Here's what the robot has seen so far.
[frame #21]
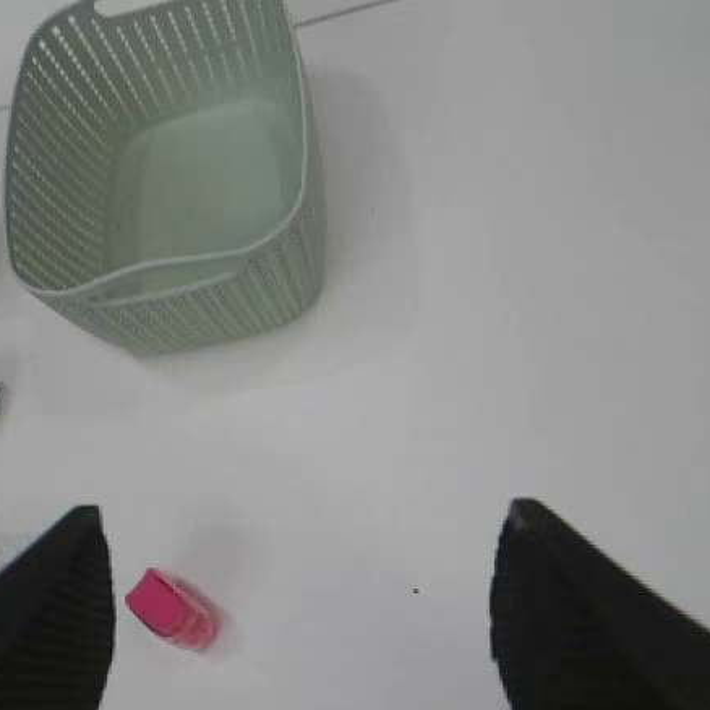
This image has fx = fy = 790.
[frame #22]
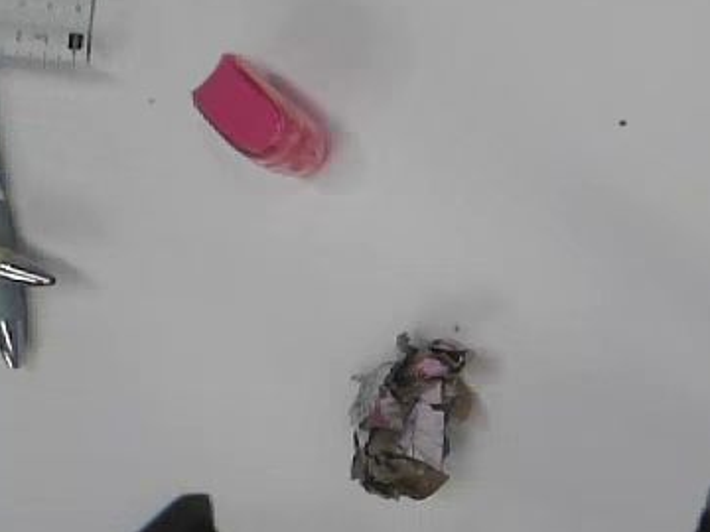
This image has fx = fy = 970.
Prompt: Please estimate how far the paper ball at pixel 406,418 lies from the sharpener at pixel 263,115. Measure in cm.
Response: Approximately 9.7 centimeters.

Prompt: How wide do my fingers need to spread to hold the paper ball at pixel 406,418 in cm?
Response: Approximately 3.7 centimeters.

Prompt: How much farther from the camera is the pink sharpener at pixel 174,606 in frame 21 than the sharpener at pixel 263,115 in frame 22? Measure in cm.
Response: 6.5 centimeters.

